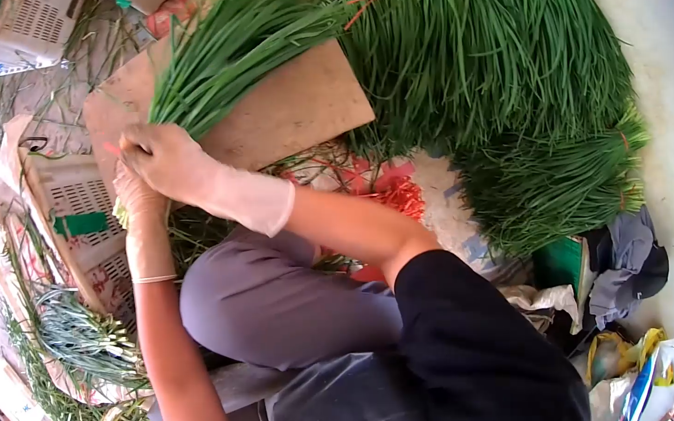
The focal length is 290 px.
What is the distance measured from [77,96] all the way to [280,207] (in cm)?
94.0

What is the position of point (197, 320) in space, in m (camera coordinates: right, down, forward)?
(-0.138, 0.112, 0.245)

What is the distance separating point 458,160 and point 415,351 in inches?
27.45

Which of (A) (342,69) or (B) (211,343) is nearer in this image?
(B) (211,343)

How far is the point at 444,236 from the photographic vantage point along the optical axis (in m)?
0.85

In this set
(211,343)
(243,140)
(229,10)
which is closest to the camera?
(211,343)

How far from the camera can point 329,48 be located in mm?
403

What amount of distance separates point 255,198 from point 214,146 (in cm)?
21.0

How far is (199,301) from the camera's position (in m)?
0.24

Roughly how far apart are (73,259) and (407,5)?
872mm

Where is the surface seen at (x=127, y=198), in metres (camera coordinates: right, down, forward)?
(-0.270, -0.015, 0.295)

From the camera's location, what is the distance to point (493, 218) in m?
0.79

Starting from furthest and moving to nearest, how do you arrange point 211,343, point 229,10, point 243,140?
1. point 243,140
2. point 229,10
3. point 211,343

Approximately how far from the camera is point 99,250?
1.602ft

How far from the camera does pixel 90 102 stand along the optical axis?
14.12 inches

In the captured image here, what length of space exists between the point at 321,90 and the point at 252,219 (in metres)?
0.25

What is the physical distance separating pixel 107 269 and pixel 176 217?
9.67 inches

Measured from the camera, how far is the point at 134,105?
1.231 feet

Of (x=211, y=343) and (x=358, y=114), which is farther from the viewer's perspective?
(x=358, y=114)

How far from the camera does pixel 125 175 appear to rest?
0.30 meters

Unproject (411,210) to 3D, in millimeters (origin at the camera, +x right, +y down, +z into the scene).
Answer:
(200, 1, 744)

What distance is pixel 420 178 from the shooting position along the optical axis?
79.7cm
